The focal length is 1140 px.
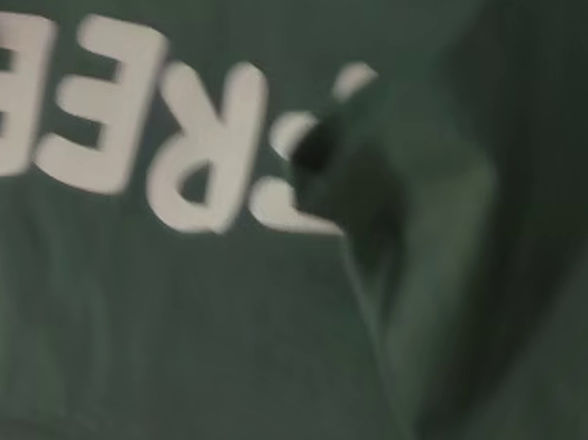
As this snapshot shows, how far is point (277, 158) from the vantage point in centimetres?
32.3

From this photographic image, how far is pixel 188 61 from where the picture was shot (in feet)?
1.121

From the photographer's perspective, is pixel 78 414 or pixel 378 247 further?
pixel 78 414

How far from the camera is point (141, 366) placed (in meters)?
0.333

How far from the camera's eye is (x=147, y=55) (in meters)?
0.349

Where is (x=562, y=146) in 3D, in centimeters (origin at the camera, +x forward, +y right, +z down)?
(28.6, 6.6, -1.8)

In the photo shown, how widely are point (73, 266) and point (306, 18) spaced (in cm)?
10.3

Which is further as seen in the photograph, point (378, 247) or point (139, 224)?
point (139, 224)

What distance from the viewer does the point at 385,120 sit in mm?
262

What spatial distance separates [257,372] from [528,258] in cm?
8.1

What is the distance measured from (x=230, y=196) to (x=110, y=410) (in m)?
0.072

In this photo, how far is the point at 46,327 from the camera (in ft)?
1.146

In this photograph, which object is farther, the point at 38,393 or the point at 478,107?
the point at 38,393

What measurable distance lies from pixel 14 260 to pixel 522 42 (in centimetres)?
17.4

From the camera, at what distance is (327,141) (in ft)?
0.963

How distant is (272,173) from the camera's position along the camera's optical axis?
324 mm

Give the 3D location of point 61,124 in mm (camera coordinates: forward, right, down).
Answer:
(359, -73, -30)

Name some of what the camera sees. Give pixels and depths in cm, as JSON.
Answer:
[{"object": "lettering", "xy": [131, 124], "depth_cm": 34.7}, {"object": "creased sleeve", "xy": [471, 194], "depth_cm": 26.5}]
